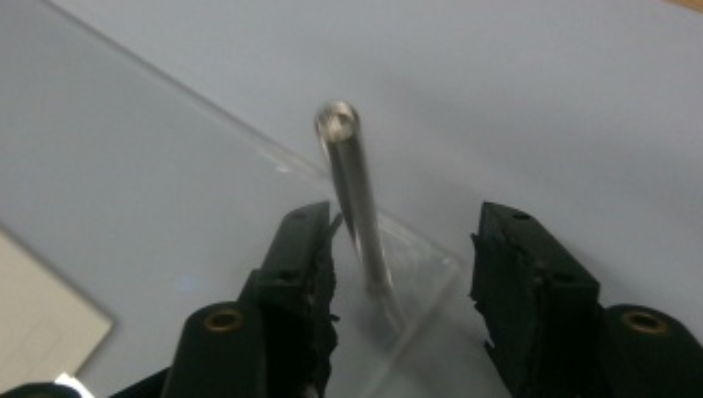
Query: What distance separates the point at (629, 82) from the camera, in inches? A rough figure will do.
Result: roughly 6 inches
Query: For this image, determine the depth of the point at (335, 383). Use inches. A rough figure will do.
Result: roughly 5 inches
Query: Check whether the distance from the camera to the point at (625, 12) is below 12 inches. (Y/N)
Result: Y
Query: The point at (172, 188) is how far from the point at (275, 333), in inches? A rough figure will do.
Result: roughly 4 inches
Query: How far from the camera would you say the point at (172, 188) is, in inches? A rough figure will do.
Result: roughly 6 inches
